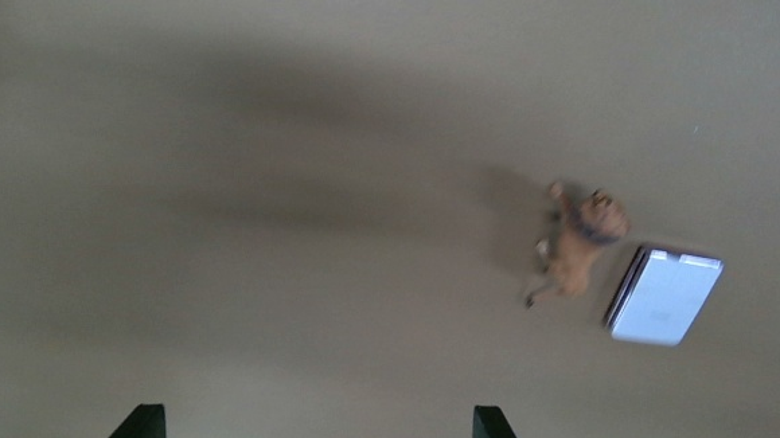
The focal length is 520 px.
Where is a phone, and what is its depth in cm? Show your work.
Pixel: (663, 296)
Opposite edges: (634, 342), (684, 251)
Span in pixels = sqrt((684 - 634)^2 + (342 - 251)^2) = 104 px
Actual span ≈ 9.3 cm
Depth = focal length * actual span / span in pixels = 520 * 9.3 / 104 = 46.5 cm
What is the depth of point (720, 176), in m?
0.415
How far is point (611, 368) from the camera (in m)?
0.495
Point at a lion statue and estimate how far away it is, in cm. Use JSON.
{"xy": [578, 245], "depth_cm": 37.4}
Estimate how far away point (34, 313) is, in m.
0.425
